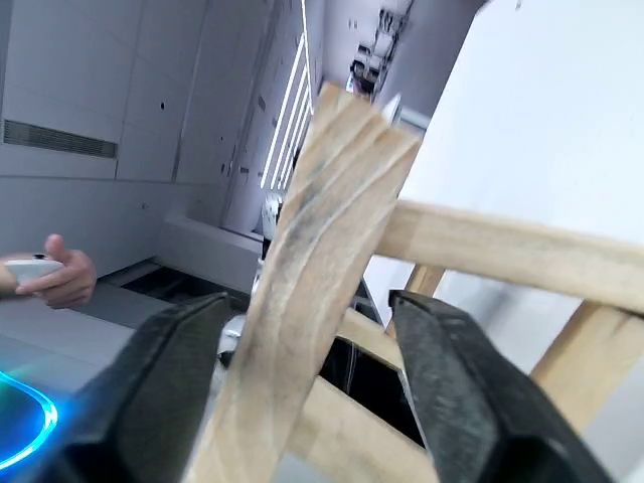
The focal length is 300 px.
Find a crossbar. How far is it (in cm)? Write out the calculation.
Location: (503, 253)
Edge pixels: (510, 282), (524, 221)
Size in the image = √((524 - 510)² + (282 - 221)²) = 63 px
Physical size ≈ 2.1 cm
Distance = focal length × physical size / size in the image = 300 × 2.1 / 63 = 10.0 cm
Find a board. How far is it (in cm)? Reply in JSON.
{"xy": [303, 292], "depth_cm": 9.6}
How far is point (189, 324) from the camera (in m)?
0.075
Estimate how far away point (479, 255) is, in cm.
10.5
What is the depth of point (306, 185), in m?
0.093
